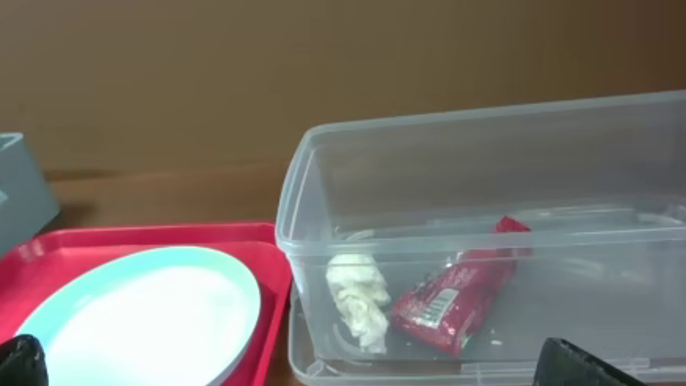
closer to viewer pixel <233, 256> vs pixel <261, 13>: pixel <233, 256>
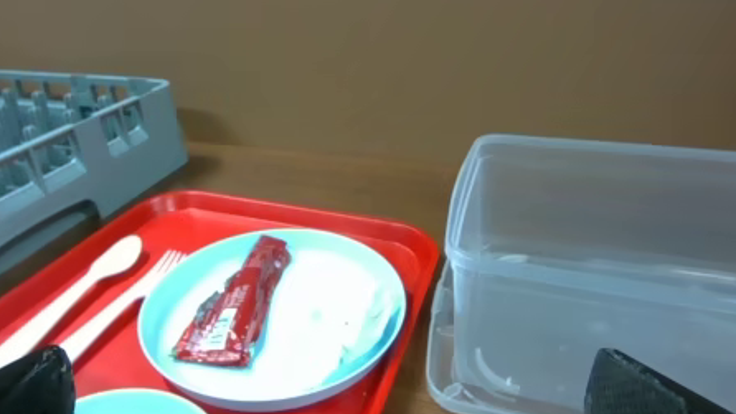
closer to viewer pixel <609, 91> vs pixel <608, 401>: pixel <608, 401>
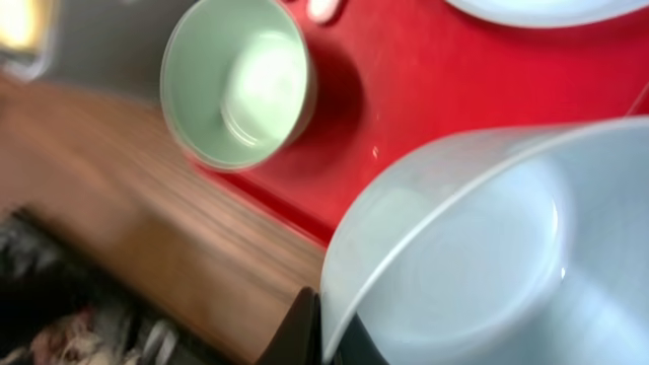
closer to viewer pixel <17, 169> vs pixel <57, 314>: pixel <57, 314>
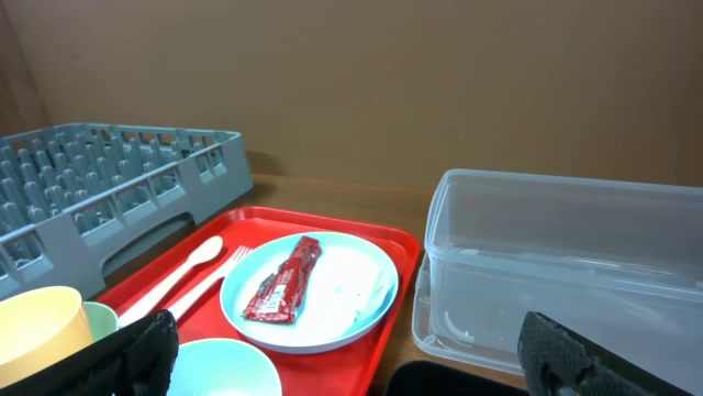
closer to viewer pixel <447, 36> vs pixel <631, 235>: pixel <631, 235>
